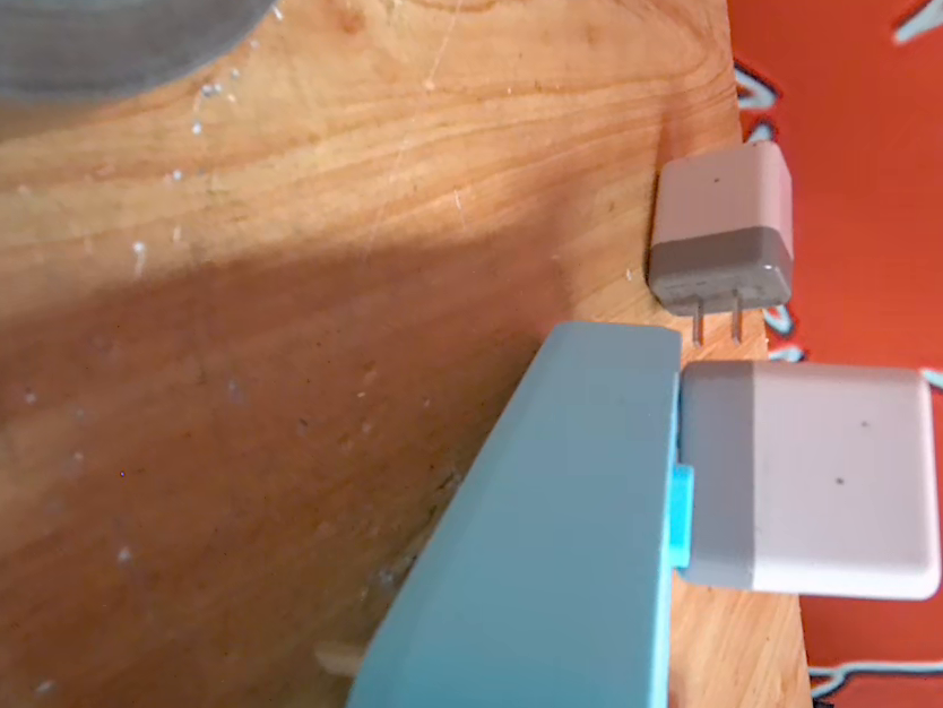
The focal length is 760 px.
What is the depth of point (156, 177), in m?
0.100
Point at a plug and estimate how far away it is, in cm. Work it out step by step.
Position in the image: (806, 480)
Endpoints: (691, 476), (936, 483)
Size in the image = √((936 - 691)² + (483 - 476)²) = 245 px
True size ≈ 5.2 cm
Depth = focal length × true size / size in the image = 760 × 5.2 / 245 = 16.1 cm
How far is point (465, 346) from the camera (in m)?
0.161
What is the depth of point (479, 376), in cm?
16.6
